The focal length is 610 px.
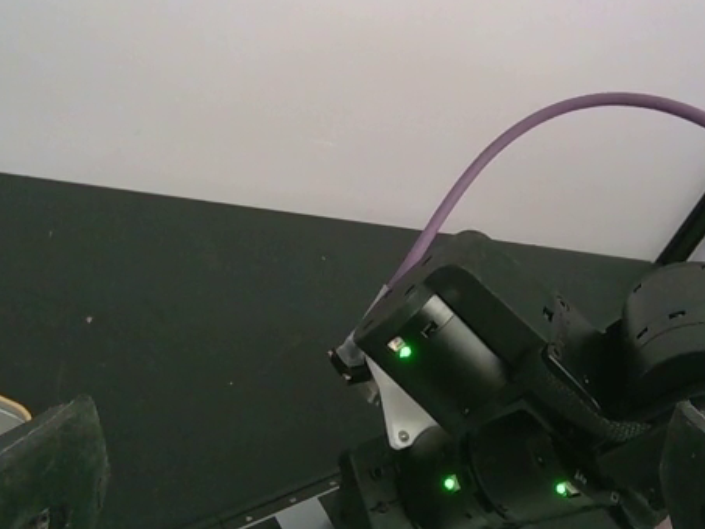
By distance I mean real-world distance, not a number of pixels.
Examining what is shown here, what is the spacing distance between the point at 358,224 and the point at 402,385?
505 mm

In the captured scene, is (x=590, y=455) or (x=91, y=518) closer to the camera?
(x=91, y=518)

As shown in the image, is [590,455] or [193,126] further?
[193,126]

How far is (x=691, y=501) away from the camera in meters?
0.086

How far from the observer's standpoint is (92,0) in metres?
0.536

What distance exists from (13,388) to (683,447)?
1.412ft

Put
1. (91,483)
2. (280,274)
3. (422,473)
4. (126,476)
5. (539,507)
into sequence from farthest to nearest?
(280,274)
(126,476)
(422,473)
(539,507)
(91,483)

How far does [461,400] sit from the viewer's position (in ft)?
0.767

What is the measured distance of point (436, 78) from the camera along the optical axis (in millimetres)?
672

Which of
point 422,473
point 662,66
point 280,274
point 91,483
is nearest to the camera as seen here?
point 91,483

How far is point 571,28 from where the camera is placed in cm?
67.5

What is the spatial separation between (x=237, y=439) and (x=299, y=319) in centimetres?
14.6

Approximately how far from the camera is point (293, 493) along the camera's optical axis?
1.323 feet

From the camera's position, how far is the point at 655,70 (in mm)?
744

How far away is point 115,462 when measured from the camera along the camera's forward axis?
0.399 m

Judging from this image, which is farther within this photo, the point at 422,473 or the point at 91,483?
the point at 422,473

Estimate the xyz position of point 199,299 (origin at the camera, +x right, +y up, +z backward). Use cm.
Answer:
(-13.3, -3.0, -54.2)

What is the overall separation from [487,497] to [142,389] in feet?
0.919

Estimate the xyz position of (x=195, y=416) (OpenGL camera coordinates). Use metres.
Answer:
(-0.111, -0.107, -0.445)

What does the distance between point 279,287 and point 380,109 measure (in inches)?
9.33

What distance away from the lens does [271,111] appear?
0.645 metres

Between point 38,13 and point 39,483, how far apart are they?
1.851ft

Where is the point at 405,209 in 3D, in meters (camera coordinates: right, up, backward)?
(0.068, 0.071, -0.779)
